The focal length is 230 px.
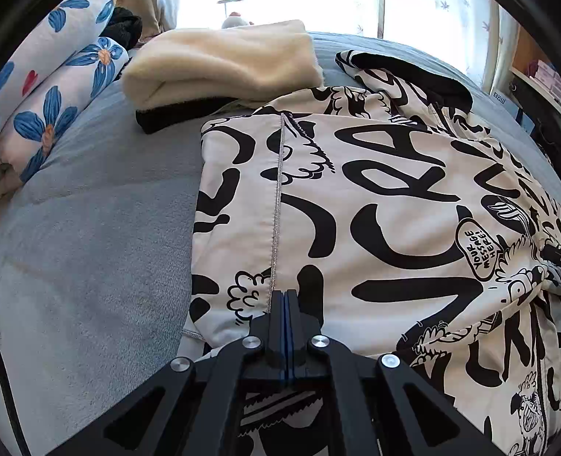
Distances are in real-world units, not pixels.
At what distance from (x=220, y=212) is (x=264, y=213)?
0.097 feet

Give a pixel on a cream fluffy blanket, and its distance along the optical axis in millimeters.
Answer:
(219, 61), 212 millimeters

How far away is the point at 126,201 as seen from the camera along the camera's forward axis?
17.2 centimetres

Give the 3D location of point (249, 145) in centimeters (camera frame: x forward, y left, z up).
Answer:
(18.2, 2.6, 7.0)

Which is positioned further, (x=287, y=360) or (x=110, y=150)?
(x=110, y=150)

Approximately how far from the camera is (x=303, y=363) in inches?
2.72

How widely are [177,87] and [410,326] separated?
0.319 m

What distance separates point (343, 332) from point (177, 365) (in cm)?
7.8

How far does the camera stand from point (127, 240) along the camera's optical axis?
0.147 metres

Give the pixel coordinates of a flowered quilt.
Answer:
(50, 101)

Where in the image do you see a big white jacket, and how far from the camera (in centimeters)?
(387, 197), 15.3 centimeters

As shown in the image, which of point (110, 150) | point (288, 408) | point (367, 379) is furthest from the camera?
point (110, 150)

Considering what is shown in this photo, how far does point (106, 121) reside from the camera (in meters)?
0.283

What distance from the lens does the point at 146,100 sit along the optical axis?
0.703 ft

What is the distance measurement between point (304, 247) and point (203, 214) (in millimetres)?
69

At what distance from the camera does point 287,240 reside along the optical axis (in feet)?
0.432

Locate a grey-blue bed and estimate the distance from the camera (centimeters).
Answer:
(93, 219), 16.0 centimeters

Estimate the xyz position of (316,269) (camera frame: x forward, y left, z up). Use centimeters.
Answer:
(12.3, -2.0, -2.3)

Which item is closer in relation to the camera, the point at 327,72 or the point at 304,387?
the point at 304,387

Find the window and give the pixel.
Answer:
(277,6)

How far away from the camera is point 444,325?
0.311ft

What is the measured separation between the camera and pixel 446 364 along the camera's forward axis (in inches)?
3.24
